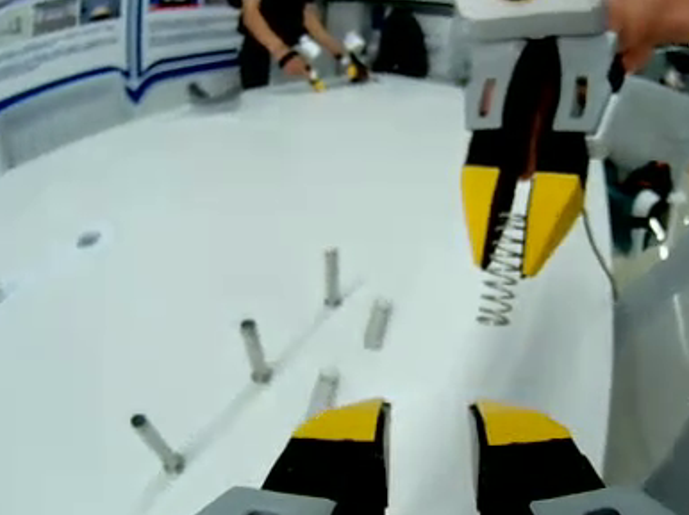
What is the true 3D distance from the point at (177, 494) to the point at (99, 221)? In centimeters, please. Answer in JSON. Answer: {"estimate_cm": 41.4}
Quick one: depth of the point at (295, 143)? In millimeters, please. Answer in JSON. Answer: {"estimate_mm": 747}
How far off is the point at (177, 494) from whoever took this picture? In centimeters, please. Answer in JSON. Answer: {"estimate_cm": 19.5}
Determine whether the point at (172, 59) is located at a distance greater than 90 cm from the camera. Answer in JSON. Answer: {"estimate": true}
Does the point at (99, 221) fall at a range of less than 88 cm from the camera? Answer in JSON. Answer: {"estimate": true}
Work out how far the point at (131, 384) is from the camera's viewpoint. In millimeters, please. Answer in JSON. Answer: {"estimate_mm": 263}
